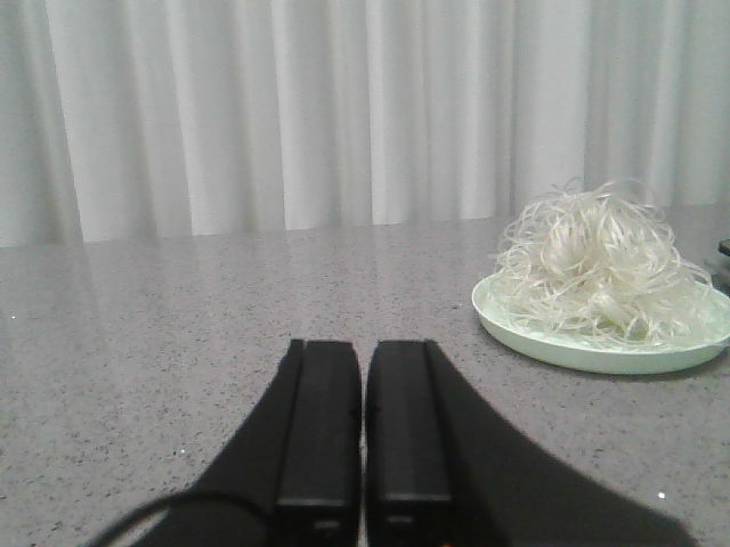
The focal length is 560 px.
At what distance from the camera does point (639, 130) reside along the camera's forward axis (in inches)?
31.61

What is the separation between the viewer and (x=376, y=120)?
0.772 m

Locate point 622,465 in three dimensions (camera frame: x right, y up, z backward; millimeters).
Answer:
(124, -105, -273)

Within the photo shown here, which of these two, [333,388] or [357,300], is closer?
[333,388]

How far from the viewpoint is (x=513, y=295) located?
42.2 cm

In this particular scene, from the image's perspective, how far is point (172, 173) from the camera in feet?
2.596

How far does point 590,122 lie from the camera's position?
2.595 feet

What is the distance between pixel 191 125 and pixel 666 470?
0.682 m

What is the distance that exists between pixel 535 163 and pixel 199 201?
483mm

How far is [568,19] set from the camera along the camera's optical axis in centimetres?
74.4

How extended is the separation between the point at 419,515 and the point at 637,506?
2.7 cm

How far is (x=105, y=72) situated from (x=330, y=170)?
0.322 m

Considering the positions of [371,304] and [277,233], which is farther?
[277,233]

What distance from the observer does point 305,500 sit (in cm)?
7.1

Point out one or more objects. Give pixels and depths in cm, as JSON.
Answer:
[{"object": "pale green plate", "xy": [593, 357], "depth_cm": 34.9}, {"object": "grey tabletop", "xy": [172, 343], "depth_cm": 44.1}, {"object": "vermicelli", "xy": [599, 268], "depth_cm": 37.8}]

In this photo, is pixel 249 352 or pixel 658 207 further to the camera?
pixel 658 207

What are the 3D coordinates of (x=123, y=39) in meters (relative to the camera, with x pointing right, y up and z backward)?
(-0.319, 0.275, -0.742)

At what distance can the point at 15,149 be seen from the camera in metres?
0.766
